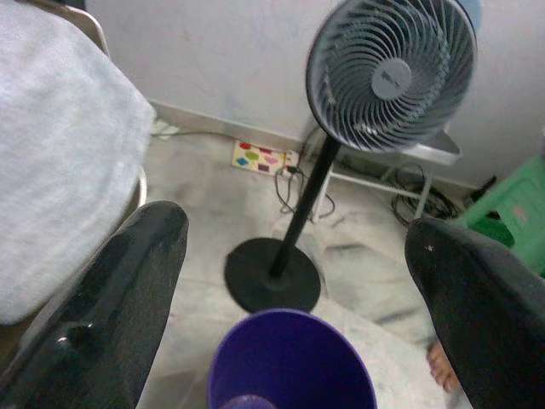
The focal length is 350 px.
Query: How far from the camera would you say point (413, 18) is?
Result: Point (413, 18) sits about 49.7 cm away.
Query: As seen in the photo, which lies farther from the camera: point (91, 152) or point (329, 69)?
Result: Farther: point (329, 69)
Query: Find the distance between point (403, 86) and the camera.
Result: 53.6 cm or so.
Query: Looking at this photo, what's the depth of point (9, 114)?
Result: Somewhere near 18.9 cm.
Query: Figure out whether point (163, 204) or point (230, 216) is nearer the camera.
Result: Point (163, 204) is in front.
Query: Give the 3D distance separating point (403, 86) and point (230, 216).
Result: approx 75.0 cm
